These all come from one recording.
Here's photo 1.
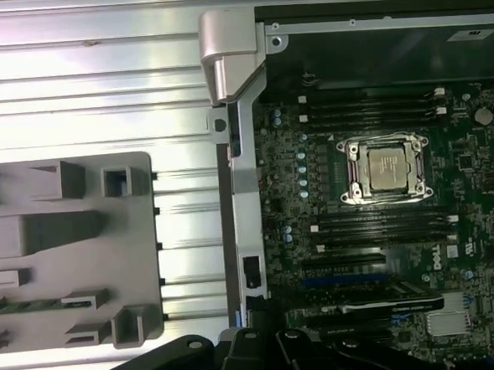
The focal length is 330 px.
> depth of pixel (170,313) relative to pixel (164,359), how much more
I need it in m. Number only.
0.269
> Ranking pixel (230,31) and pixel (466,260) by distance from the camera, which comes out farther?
pixel (466,260)
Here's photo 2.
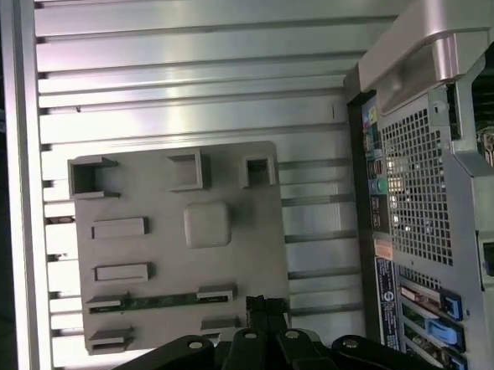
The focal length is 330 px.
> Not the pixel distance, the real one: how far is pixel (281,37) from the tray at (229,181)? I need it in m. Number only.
0.171
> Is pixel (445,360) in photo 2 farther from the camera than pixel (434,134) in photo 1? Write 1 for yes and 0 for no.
0
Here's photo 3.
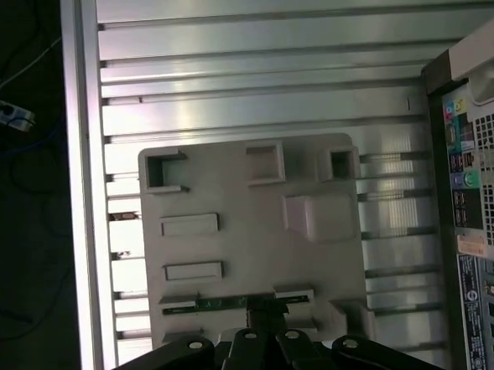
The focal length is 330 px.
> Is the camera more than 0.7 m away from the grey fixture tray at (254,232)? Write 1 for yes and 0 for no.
0
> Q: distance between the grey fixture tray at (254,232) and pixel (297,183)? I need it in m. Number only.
0.065
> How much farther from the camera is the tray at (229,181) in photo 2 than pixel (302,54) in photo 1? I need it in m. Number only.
0.098
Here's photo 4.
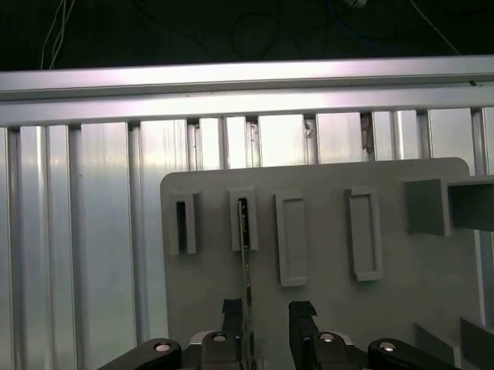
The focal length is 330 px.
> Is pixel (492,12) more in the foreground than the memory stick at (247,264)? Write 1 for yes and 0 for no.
0
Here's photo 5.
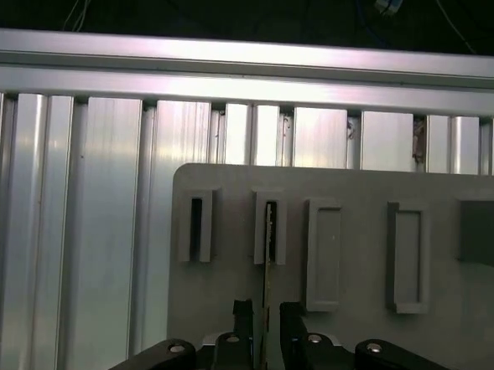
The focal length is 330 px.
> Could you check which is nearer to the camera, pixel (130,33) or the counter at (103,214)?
counter at (103,214)
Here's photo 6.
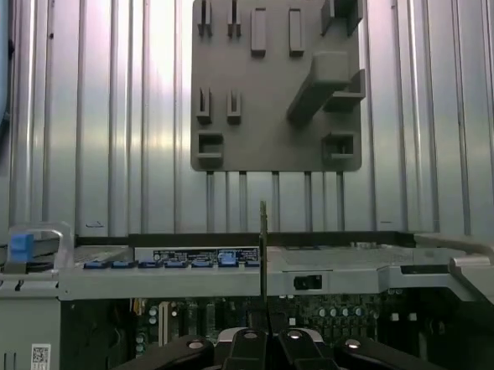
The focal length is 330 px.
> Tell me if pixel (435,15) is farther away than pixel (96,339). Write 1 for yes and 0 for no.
1
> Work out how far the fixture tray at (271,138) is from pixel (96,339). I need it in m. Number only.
0.277
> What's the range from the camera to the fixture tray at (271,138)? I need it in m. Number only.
0.404
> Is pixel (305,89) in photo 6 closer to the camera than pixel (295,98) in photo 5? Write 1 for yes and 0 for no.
0
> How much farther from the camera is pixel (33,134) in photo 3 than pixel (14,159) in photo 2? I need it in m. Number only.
0.796
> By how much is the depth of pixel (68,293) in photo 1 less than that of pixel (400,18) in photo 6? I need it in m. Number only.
0.070
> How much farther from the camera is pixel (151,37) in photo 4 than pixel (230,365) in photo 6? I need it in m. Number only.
0.963
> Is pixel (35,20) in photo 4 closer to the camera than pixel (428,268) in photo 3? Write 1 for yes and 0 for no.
0
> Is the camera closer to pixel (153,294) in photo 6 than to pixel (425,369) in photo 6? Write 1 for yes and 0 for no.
0
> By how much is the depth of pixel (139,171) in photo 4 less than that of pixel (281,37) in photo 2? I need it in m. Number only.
0.144
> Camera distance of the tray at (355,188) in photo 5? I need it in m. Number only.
0.185
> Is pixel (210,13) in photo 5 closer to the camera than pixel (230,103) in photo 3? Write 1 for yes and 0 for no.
0
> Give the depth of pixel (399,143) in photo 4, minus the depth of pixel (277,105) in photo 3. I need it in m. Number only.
-0.116
